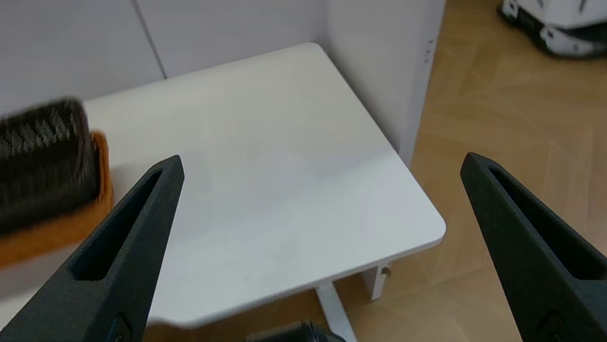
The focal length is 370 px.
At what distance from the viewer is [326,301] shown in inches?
45.56

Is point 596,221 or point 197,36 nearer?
point 197,36

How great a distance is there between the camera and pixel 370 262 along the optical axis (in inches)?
20.62

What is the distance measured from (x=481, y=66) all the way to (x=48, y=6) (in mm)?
1919

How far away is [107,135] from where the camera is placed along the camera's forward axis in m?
0.75

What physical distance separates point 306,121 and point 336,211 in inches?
9.11

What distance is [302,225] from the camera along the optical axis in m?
0.57

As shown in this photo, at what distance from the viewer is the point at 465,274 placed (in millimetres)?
1281

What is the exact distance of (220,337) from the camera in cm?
105.0

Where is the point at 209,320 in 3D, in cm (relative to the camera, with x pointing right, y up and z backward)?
(-12.7, -20.3, -48.3)

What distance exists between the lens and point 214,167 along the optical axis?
0.67m

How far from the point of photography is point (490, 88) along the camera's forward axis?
6.039 feet

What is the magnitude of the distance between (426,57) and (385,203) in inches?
9.04

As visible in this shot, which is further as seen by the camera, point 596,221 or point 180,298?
point 596,221

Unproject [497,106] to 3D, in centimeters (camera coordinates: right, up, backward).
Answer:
(90.1, 29.7, -174.6)

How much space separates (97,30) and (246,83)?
0.32m

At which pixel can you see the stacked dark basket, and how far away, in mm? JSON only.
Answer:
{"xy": [4, 168], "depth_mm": 598}

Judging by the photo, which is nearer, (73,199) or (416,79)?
(73,199)
